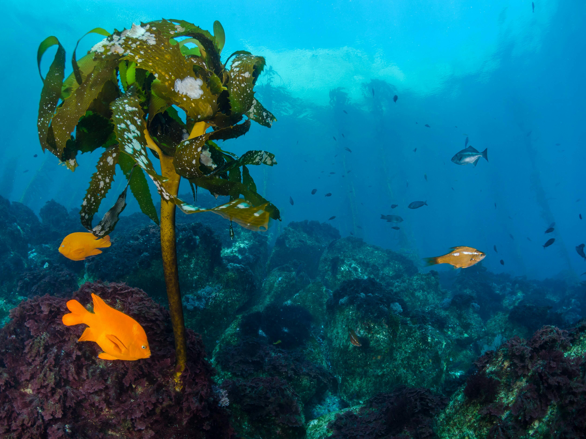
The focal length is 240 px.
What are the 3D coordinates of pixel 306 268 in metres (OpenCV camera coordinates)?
(0.75, 2.81, 13.92)

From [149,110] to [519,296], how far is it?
759 inches

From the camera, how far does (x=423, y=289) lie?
1117 cm

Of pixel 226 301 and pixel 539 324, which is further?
pixel 539 324

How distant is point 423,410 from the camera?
3.06m

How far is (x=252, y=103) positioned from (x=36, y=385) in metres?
3.08

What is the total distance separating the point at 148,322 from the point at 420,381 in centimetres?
515

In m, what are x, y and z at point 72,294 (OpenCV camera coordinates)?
(-2.84, 0.97, 3.04)

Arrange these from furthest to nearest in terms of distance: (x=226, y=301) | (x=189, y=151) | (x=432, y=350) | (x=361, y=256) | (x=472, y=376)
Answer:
1. (x=361, y=256)
2. (x=226, y=301)
3. (x=432, y=350)
4. (x=472, y=376)
5. (x=189, y=151)

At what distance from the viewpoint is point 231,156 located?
1866mm

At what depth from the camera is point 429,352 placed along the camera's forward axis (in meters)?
5.04

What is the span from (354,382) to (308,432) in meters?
2.04

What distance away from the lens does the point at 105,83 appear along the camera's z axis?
4.32 ft

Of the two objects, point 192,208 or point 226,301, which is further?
point 226,301

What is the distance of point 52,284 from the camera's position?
561 centimetres

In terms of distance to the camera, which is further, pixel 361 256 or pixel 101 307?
pixel 361 256

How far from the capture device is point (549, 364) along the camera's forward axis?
2223 mm

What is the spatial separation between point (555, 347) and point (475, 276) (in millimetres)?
16610

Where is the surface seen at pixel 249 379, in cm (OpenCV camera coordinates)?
(-67, 246, 373)

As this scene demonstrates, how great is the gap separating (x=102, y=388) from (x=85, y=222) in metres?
1.56

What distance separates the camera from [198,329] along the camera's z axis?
5238 millimetres

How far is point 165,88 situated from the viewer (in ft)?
4.16

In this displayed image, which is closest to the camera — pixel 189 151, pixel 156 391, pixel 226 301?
pixel 189 151
